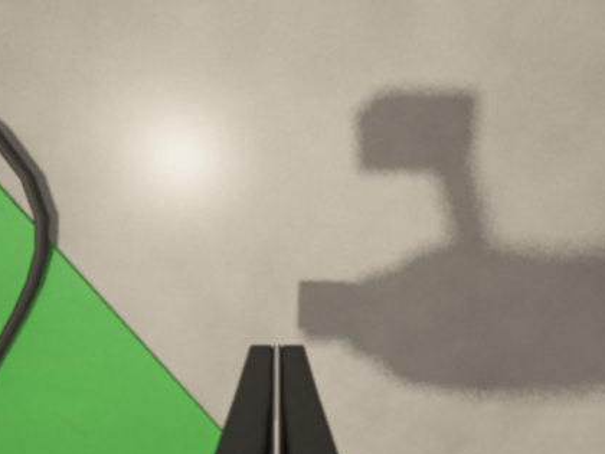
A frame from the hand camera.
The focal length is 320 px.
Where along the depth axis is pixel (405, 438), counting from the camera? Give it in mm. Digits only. 156
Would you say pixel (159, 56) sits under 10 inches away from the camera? Yes.
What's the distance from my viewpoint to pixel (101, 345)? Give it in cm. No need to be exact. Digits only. 13
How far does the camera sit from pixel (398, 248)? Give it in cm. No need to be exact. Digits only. 13
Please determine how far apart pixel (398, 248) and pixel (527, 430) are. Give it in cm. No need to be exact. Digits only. 12
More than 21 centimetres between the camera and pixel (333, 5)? No.
